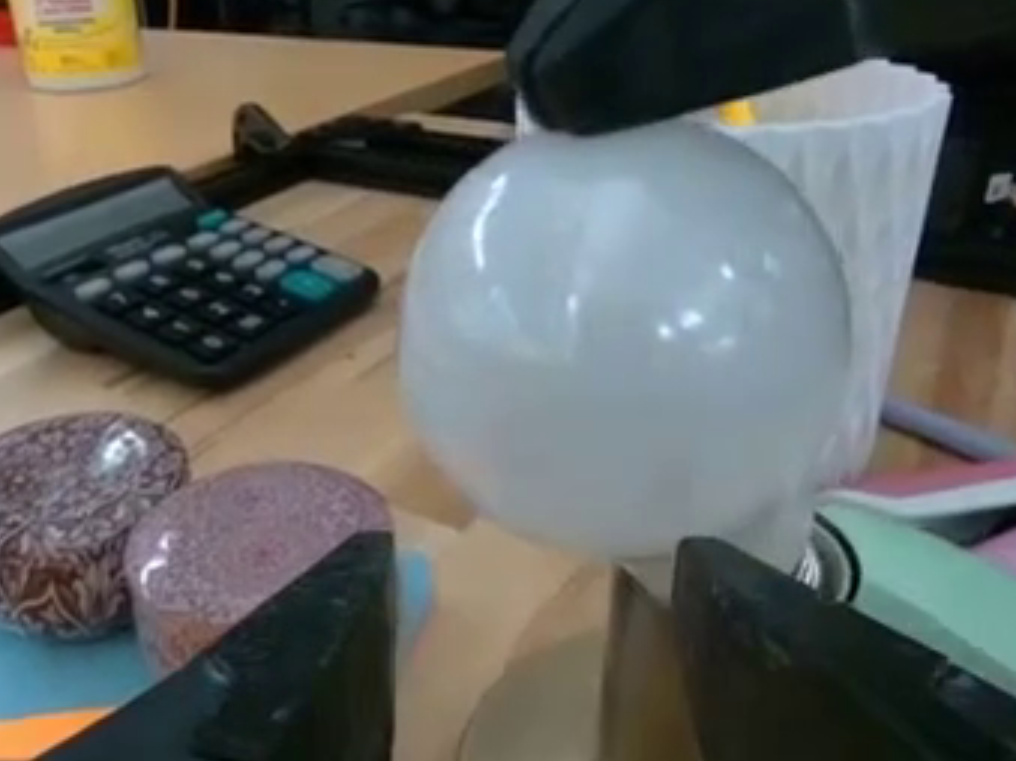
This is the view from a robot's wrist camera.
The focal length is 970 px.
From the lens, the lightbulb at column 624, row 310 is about 10 centimeters away.
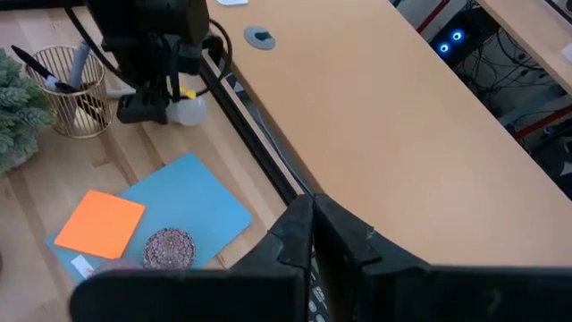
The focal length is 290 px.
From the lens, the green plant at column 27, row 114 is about 32 centimeters away.
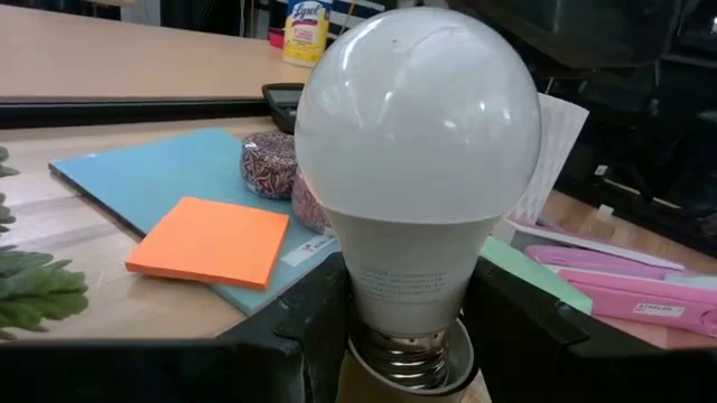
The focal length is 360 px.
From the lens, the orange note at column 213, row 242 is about 22 centimeters away.
